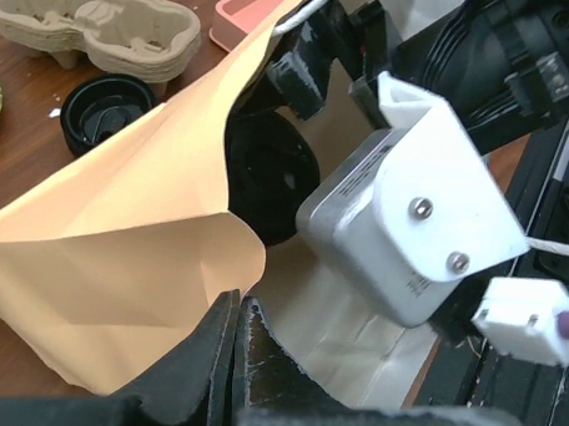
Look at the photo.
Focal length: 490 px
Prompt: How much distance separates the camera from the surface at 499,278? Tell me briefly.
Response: I'd estimate 13.4 cm.

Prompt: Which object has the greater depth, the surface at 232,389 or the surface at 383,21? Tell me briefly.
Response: The surface at 383,21 is further away.

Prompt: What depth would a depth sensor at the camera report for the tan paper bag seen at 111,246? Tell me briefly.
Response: It's about 15.9 cm away.

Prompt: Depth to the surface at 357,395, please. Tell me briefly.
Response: Around 37.4 cm.

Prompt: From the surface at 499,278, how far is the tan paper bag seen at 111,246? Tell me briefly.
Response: 11.9 cm

